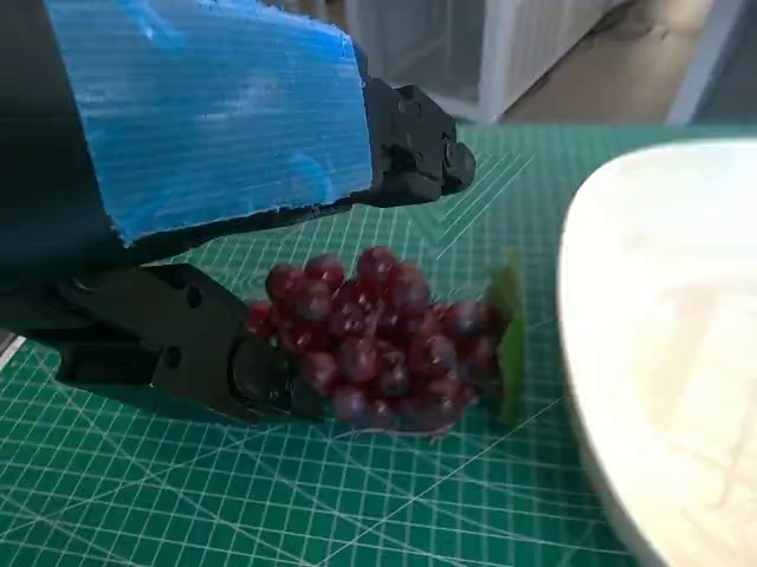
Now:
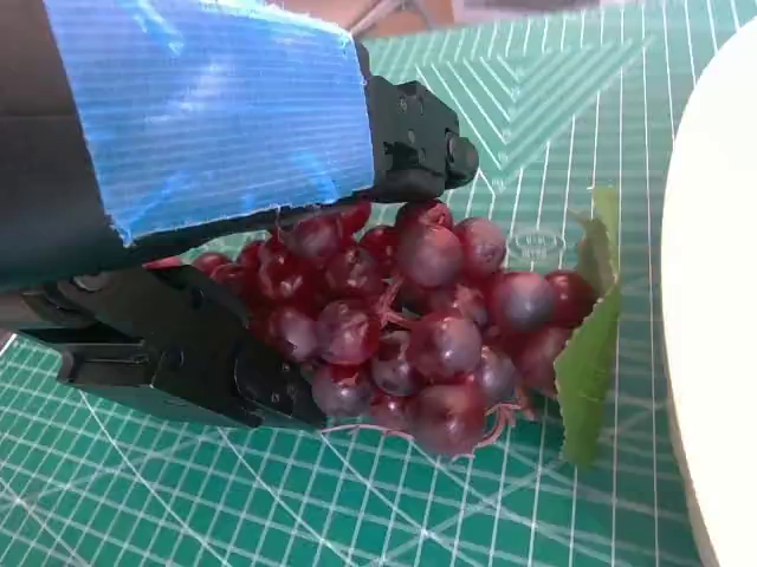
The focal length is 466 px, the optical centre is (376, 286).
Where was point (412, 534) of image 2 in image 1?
[403, 500]
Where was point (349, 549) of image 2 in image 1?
[358, 516]
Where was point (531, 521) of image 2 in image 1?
[483, 481]
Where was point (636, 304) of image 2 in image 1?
[537, 338]
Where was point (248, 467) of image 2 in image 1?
[266, 467]
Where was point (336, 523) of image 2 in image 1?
[346, 499]
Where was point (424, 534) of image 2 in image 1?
[411, 499]
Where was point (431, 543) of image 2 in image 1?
[417, 504]
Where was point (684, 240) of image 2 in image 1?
[569, 295]
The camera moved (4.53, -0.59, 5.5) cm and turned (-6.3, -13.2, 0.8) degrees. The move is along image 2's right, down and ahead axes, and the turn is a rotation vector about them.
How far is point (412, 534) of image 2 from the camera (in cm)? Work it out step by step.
Match in image 1: (403, 500)
Lens distortion: small
Without the rotation = (403, 500) rotated by (6.3, 13.2, -0.8) degrees = (513, 447)
Disparity in x = 513 - 412 = 101 px
Pixels from centre = 513 - 376 = 137 px
Depth = (focal length * move right - pixels from centre * move ahead) / disparity = (466 * 4.53 - 137 * 5.5) / 101 = (2110.98 - 753.5) / 101 = 1357.48 / 101 = 13.4 cm
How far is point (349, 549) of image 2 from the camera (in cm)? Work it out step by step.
Match in image 1: (358, 516)
Lens distortion: small
Without the rotation = (358, 516) rotated by (6.3, 13.2, -0.8) degrees = (468, 458)
Disparity in x = 468 - 349 = 119 px
Pixels from centre = 468 - 376 = 92 px
Depth = (focal length * move right - pixels from centre * move ahead) / disparity = (466 * 4.53 - 92 * 5.5) / 119 = (2110.98 - 506) / 119 = 1604.98 / 119 = 13.5 cm
